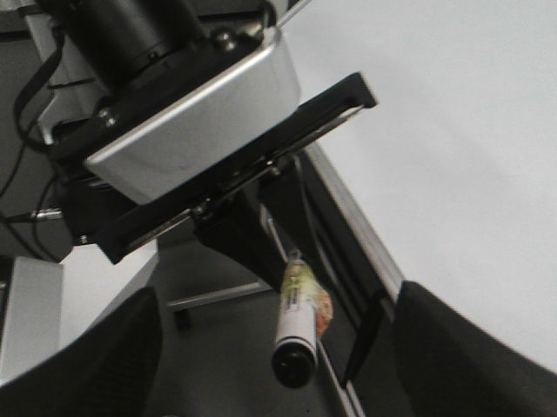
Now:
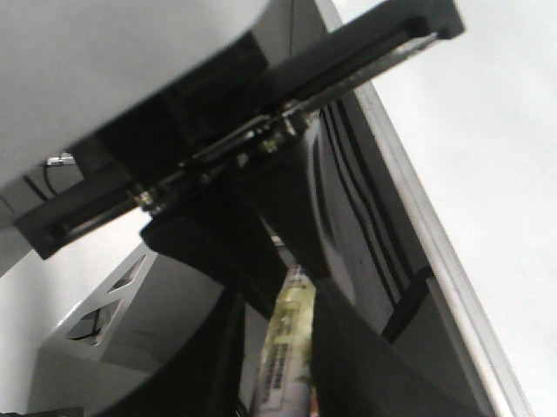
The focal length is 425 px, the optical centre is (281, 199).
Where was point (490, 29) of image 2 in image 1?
[402, 96]
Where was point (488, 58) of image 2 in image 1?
[403, 117]
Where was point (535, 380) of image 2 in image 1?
hidden
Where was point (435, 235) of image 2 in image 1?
[379, 254]
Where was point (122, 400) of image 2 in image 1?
on the gripper
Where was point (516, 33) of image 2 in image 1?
[420, 97]
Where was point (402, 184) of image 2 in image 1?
[350, 217]
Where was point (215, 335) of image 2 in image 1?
on the gripper
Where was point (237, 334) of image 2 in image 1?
on the gripper
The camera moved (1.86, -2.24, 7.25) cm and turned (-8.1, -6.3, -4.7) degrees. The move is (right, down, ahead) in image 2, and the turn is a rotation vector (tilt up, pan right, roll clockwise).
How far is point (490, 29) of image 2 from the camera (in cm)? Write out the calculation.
Same point in image 1: (402, 96)
Lens distortion: small
With the camera's turn undone = (402, 96) rotated by (8.1, 6.3, 4.7) degrees = (473, 37)
Shift in x = 473 − 490 = -17 px
Pixels from centre = 473 − 281 = 192 px
Depth = (focal length × move right − pixels from centre × move ahead) ÷ shift = (425 × 1.86 − 192 × 7.25) ÷ (-17) = (790.5 − 1392) ÷ (-17) = -601.5 ÷ (-17) = 35.4 cm
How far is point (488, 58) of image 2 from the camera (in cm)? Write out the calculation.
Same point in image 1: (403, 117)
Lens distortion: small
With the camera's turn undone = (403, 117) rotated by (8.1, 6.3, 4.7) degrees = (471, 61)
Shift in x = 471 − 488 = -17 px
Pixels from centre = 471 − 281 = 190 px
Depth = (focal length × move right − pixels from centre × move ahead) ÷ shift = (425 × 1.86 − 190 × 7.25) ÷ (-17) = (790.5 − 1377.5) ÷ (-17) = -587 ÷ (-17) = 34.5 cm
